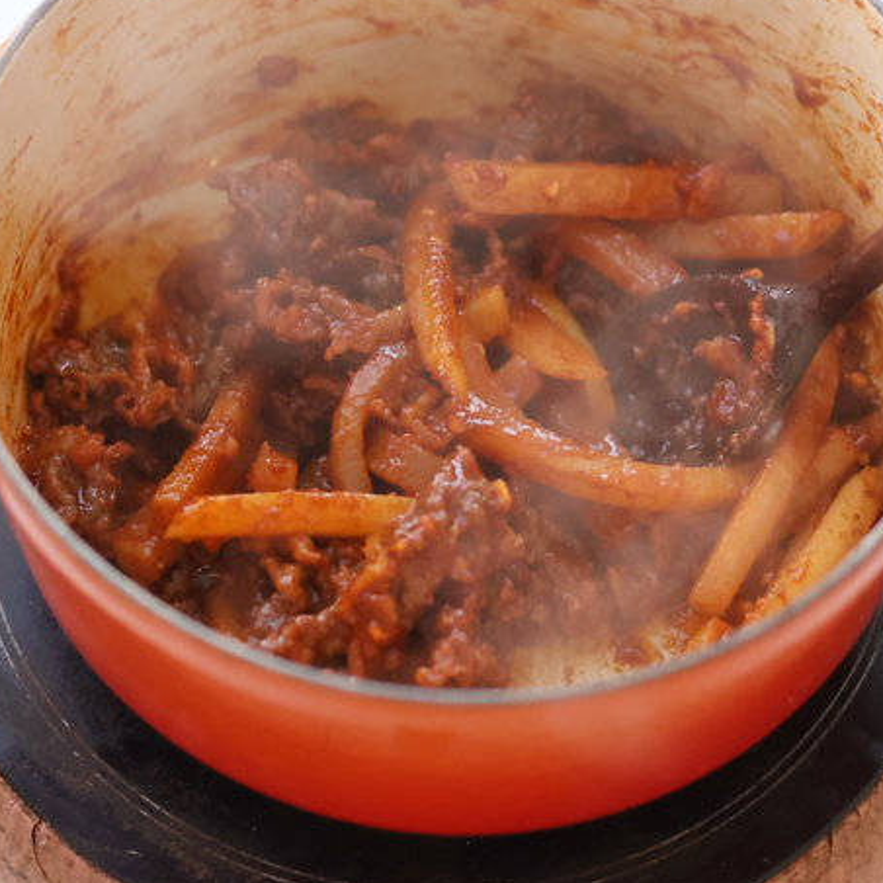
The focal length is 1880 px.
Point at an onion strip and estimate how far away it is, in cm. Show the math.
Pixel: (602, 190)
Edge pixels: (446, 174), (782, 198)
Apparent span = sqrt((782 - 446)^2 + (198 - 174)^2) = 337 px
True span: about 8.7 cm
Distance from the camera = focal length * true span / apparent span = 1880 * 8.7 / 337 = 48.5 cm
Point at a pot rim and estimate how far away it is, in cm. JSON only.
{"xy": [407, 690], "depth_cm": 32.4}
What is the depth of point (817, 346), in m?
0.450
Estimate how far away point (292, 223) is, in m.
0.490
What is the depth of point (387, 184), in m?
0.509
